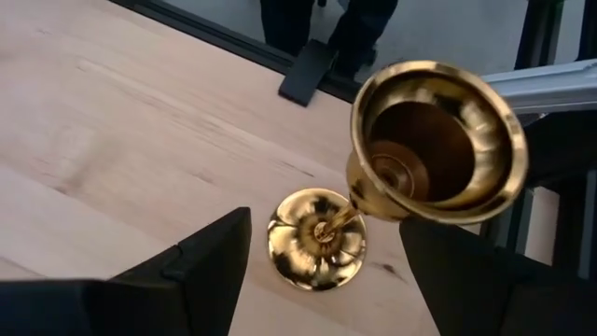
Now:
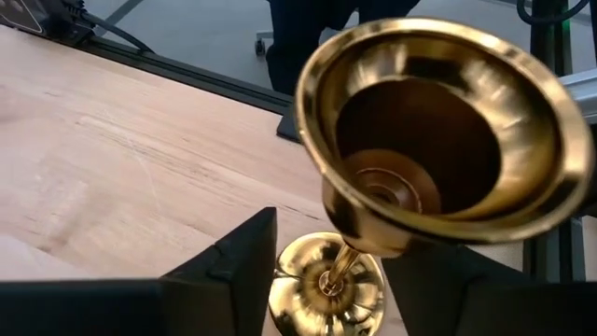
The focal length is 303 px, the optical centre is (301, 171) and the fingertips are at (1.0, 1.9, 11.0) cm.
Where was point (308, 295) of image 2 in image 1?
[303, 240]
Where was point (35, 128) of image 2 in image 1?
[36, 69]
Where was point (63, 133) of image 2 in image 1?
[66, 77]
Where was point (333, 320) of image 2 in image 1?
[321, 262]
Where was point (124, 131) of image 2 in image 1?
[127, 79]
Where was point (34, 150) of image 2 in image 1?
[38, 93]
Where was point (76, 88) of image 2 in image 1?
[74, 29]
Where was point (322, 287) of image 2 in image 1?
[316, 235]
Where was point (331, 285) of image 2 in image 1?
[324, 233]
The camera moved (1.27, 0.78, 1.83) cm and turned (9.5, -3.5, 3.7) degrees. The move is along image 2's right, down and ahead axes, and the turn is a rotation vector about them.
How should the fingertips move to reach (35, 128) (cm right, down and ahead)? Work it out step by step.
Match in image 1: (36, 69)
Lens distortion: small
Corrected for the turn = (36, 69) rotated by (-9.5, 3.5, -3.7) degrees = (71, 141)
Shift in x = 71 − 35 = 36 px
Pixels from centre = 71 − 301 = -230 px
Depth = (focal length × move right − pixels from centre × move ahead) / shift = (303 × 1.27 − (-230) × 1.83) / 36 = (384.81 − (-420.9)) / 36 = 805.71 / 36 = 22.4 cm
Right of the camera ≈ -19.9 cm
Down from the camera ≈ -3.2 cm
From the fingertips = (right, down, depth) − fingertips = (-19.9, -3.2, 22.4) − (1.0, 1.9, 11.0) = (-20.9, -5.1, 11.4) cm
Between the fingers? no
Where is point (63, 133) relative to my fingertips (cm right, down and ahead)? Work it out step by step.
Match in image 1: (66, 77)
Lens distortion: small
Corrected for the turn = (66, 77) rotated by (-9.5, 3.5, -3.7) degrees = (97, 146)
Shift in x = 97 − 63 = 34 px
Pixels from centre = 97 − 301 = -204 px
Depth = (focal length × move right − pixels from centre × move ahead) / shift = (303 × 1.27 − (-204) × 1.83) / 34 = (384.81 − (-373.32)) / 34 = 758.13 / 34 = 22.3 cm
Right of the camera ≈ -17.7 cm
Down from the camera ≈ -2.8 cm
From the fingertips = (right, down, depth) − fingertips = (-17.7, -2.8, 22.3) − (1.0, 1.9, 11.0) = (-18.7, -4.7, 11.3) cm
Between the fingers? no
